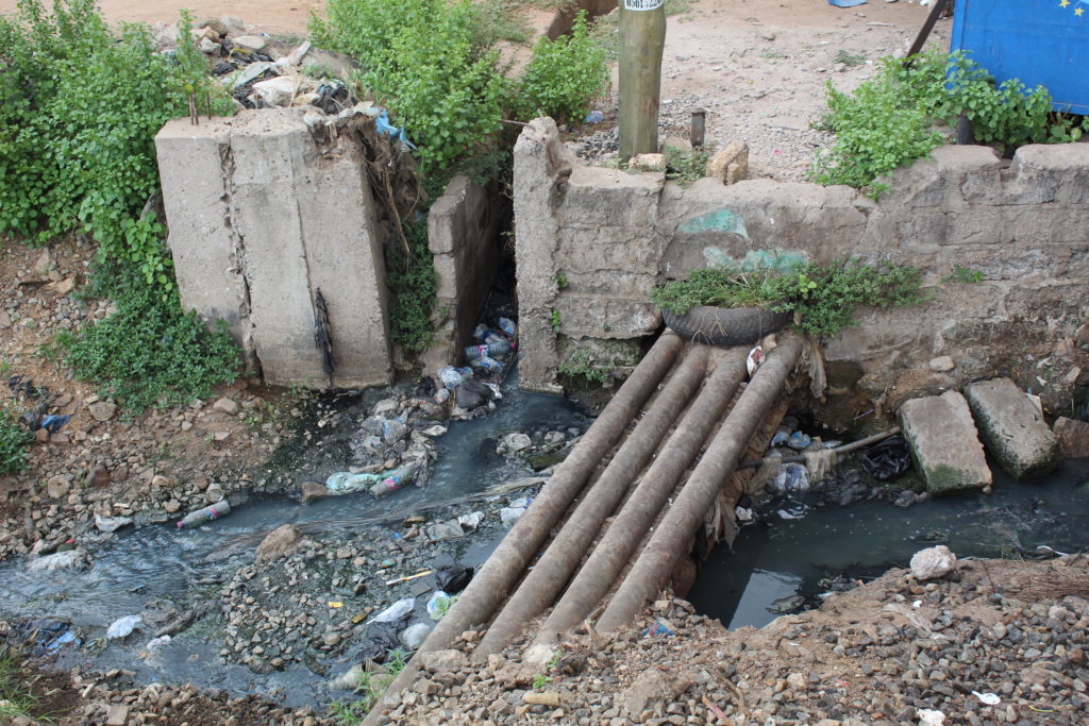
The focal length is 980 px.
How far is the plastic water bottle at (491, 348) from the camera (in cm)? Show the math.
Opposite edges: (464, 353), (513, 344)
Real size ≈ 36.8 cm
Size in pixels = √((513 − 464)² + (353 − 344)²) = 50 px
Distance from the camera = focal length × real size ÷ size in pixels = 980 × 36.8 ÷ 50 = 721.3 cm
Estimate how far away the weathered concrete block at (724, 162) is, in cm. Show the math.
Opposite edges: (729, 142), (729, 184)
Real size ≈ 26.1 cm
Size in pixels = 184 − 142 = 42 px
Distance from the camera = focal length × real size ÷ size in pixels = 980 × 26.1 ÷ 42 = 609.0 cm
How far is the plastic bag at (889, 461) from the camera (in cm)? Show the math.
Opposite edges: (863, 468), (909, 451)
Real size ≈ 30.7 cm
Size in pixels = √((909 − 863)² + (468 − 451)²) = 49 px
Distance from the camera = focal length × real size ÷ size in pixels = 980 × 30.7 ÷ 49 = 614.0 cm
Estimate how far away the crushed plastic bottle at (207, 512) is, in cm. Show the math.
Opposite edges: (177, 525), (230, 505)
Real size ≈ 33.8 cm
Size in pixels = √((230 − 177)² + (525 − 505)²) = 57 px
Distance from the camera = focal length × real size ÷ size in pixels = 980 × 33.8 ÷ 57 = 581.1 cm
